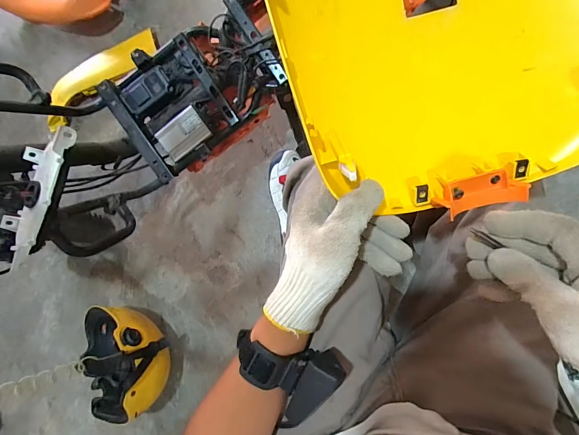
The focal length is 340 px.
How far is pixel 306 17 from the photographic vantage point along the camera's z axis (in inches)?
11.31

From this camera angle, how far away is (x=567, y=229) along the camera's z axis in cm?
24.0

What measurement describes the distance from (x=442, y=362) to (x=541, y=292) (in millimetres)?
156

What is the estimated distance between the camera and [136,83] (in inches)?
26.38

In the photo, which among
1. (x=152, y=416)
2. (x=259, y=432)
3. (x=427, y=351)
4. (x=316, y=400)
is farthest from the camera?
(x=152, y=416)

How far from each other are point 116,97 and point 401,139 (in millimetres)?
580

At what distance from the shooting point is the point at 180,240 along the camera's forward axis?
2.898 feet

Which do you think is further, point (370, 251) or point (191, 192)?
point (191, 192)

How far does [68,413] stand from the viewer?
88.3 cm

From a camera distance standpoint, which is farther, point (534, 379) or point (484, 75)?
point (534, 379)

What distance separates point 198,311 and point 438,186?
0.702 metres

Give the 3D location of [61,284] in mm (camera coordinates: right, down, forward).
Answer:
(-616, 181, 911)

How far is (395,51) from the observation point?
318mm

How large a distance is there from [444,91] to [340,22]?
0.399 feet

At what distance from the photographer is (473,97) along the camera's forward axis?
0.329 meters

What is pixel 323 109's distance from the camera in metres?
0.297

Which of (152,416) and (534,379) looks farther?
(152,416)

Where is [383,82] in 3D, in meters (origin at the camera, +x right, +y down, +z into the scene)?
(0.089, -0.128, 0.320)

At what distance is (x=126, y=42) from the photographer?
3.049 ft

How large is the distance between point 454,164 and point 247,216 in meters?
0.603

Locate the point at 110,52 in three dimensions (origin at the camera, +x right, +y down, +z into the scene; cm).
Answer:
(-49.8, -45.8, 93.5)

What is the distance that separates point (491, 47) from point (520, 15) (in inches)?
1.32

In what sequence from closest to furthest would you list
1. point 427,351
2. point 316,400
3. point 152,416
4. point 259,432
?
1. point 316,400
2. point 259,432
3. point 427,351
4. point 152,416
